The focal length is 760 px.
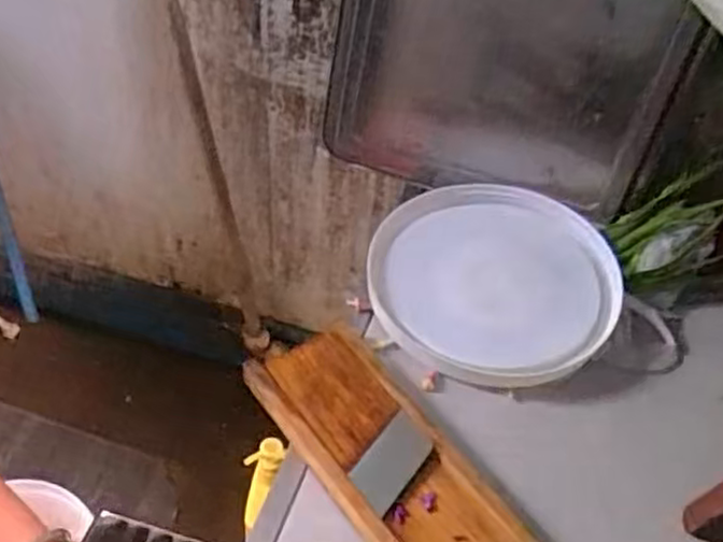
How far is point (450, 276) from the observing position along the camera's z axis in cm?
74.1

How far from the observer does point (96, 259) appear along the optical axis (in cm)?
122.5

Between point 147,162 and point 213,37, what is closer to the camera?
point 213,37

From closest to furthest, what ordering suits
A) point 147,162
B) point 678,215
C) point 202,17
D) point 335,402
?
point 335,402
point 678,215
point 202,17
point 147,162

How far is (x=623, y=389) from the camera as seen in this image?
0.68 m

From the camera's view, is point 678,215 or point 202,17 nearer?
point 678,215

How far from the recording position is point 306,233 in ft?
3.42

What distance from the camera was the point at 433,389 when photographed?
2.191 ft

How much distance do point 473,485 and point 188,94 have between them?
60.0cm

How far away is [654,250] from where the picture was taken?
0.75 metres

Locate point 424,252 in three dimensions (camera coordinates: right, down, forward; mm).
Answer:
(61, -18, 763)

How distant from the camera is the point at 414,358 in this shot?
2.224ft

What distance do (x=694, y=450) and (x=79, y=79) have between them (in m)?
0.83

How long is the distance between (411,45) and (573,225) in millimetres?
268

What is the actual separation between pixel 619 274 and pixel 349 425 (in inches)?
11.87

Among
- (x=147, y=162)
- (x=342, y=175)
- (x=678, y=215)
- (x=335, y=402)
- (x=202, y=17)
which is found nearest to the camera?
(x=335, y=402)

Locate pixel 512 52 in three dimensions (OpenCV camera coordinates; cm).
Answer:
(15.5, -22.6, 81.7)

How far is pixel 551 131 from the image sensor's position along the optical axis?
83.7 centimetres

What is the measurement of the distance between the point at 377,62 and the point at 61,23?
1.298ft

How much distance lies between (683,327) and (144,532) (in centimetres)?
65.2

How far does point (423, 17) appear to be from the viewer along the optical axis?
82.9cm

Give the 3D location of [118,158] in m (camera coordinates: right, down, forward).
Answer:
(-0.342, -0.158, 1.065)

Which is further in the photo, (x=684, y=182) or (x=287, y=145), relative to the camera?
(x=287, y=145)
